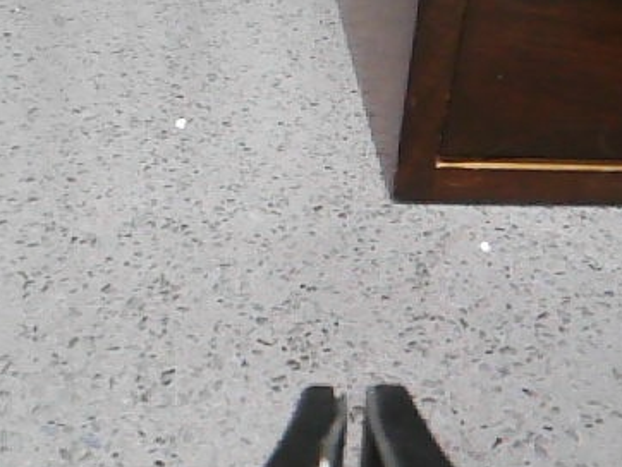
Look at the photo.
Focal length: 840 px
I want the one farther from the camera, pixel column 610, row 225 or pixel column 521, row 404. Of pixel column 610, row 225 and pixel column 521, row 404, the one with the larger depth is pixel column 610, row 225.
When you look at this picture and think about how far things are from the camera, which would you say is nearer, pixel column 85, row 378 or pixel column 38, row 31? Looking at pixel column 85, row 378 and pixel column 38, row 31, the camera sits closer to pixel column 85, row 378.
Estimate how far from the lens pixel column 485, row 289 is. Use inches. The distance between the lens and pixel column 485, row 289 is 8.7 inches.
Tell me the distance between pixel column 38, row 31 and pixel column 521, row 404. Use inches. Between pixel column 38, row 31 and pixel column 521, row 404, the distance is 9.2 inches.
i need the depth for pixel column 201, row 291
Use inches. Pixel column 201, row 291 lies at roughly 8.5 inches from the camera.
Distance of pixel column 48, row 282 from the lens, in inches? Looking through the camera, pixel column 48, row 282 is about 8.5 inches away.
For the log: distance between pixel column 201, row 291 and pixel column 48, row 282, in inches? The real-world distance between pixel column 201, row 291 and pixel column 48, row 282 is approximately 1.5 inches.
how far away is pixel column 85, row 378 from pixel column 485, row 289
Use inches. Straight-line distance, pixel column 485, row 289 to pixel column 85, row 378: 4.0 inches.
